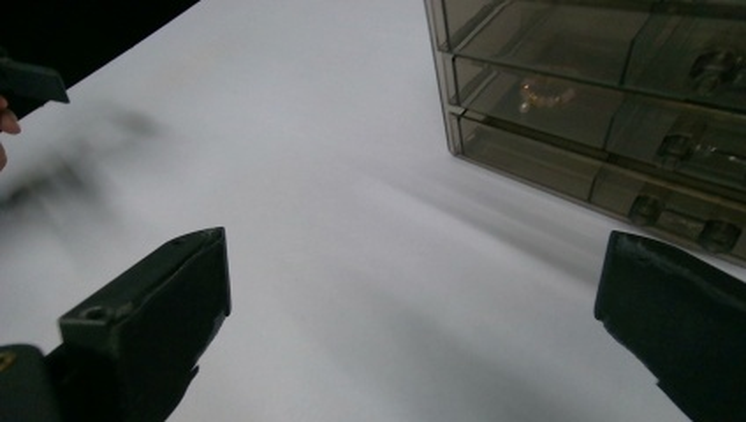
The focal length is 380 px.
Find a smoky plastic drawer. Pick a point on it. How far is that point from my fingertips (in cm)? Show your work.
Where the fingertips would meet: at (402, 240), depth ≈ 11.2 cm
Smoky plastic drawer: at (569, 109), depth ≈ 15.3 cm
Ahead = object depth - fingertip depth = 15.3 - 11.2 = 4.1 cm
Right of the fingertips ≈ 7.1 cm
Down from the fingertips ≈ -5.0 cm
Straight-line distance = √(ahead² + right² + down²) = √(4.1² + 7.1² + (-5.0)²) = 9.6 cm
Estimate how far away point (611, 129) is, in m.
0.147
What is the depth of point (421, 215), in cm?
21.2
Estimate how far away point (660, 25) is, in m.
0.111
